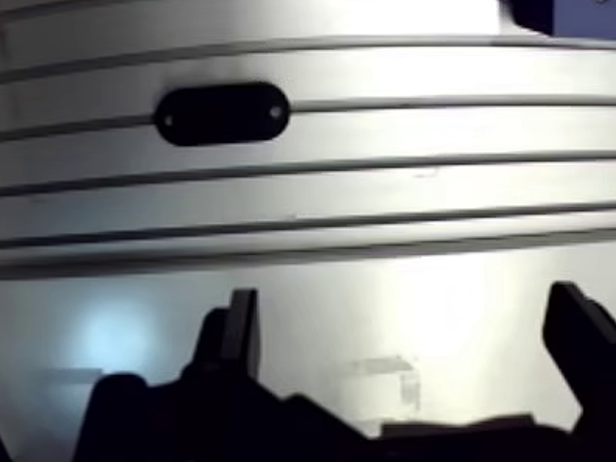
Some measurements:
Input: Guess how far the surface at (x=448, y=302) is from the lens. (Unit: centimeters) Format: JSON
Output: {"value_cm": 52.9}
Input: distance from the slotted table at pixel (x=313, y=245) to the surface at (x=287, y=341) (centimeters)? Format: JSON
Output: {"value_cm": 9.5}
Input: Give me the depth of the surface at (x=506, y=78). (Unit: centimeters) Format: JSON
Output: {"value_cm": 45.4}
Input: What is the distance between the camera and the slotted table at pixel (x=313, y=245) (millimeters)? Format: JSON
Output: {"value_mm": 511}
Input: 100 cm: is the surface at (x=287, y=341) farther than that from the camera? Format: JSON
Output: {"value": false}
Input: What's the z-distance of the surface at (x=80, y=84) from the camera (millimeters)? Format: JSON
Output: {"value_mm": 439}
